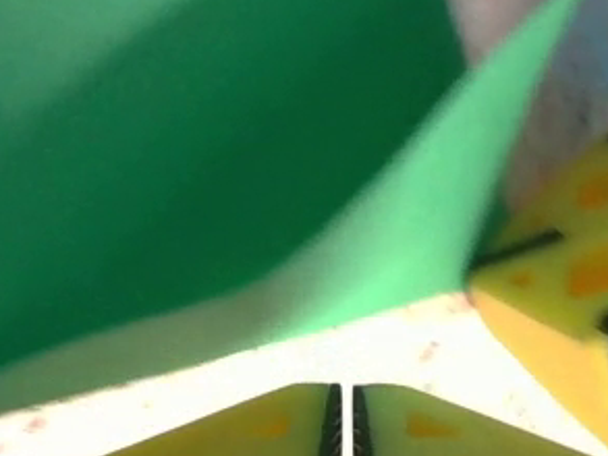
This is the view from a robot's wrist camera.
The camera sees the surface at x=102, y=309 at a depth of 11 cm.
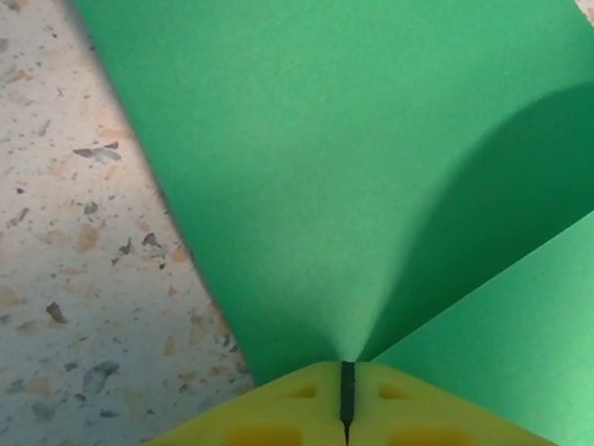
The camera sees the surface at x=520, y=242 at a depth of 11 cm.
